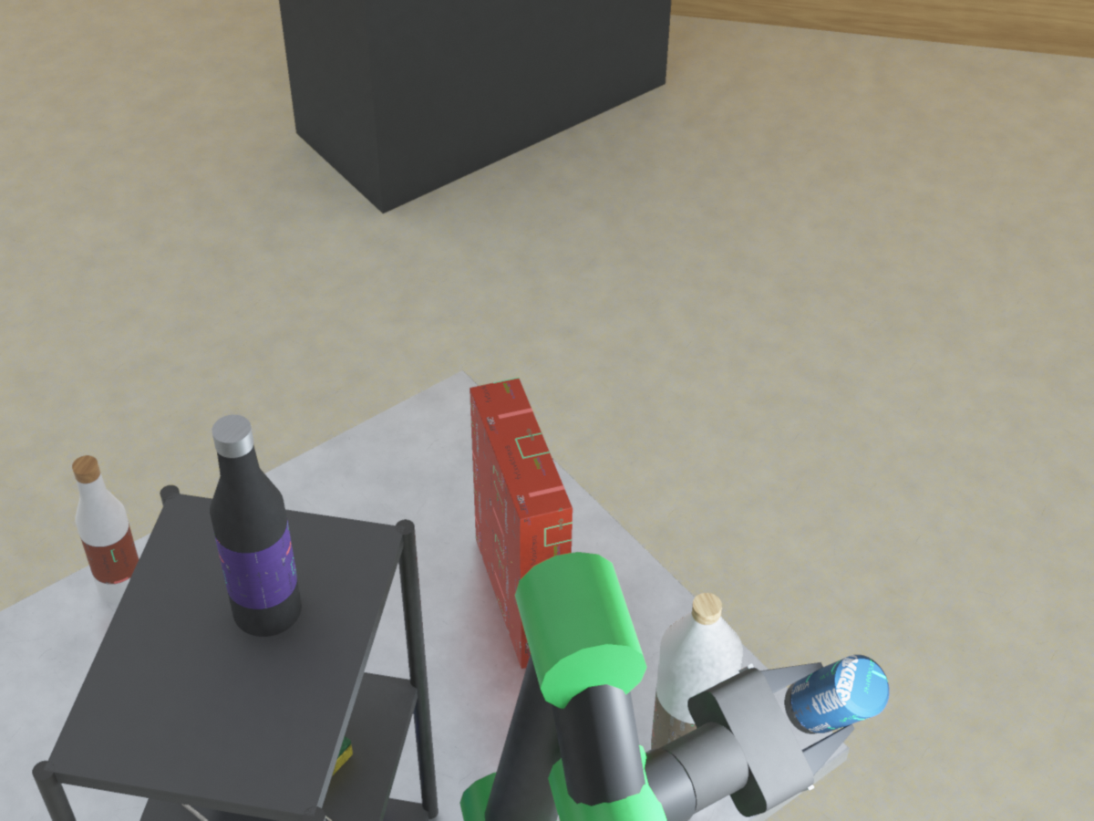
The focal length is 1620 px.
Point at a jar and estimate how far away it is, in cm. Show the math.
Location: (837, 695)
Edges: (824, 666), (848, 724)
Size in the image = √((848 - 824)² + (724 - 666)²) = 63 px
Physical size ≈ 6.0 cm
Depth = focal length × physical size / size in the image = 1620 × 6.0 / 63 = 154.3 cm
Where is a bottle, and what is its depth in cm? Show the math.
Location: (103, 532)
Edges: (79, 536), (127, 521)
Size in the image = √((127 - 79)² + (536 - 521)²) = 50 px
Physical size ≈ 5.9 cm
Depth = focal length × physical size / size in the image = 1620 × 5.9 / 50 = 191.2 cm
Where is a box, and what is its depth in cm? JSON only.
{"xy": [514, 496], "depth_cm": 179.9}
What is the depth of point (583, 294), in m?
3.52
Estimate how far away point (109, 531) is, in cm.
195.2
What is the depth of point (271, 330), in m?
3.43
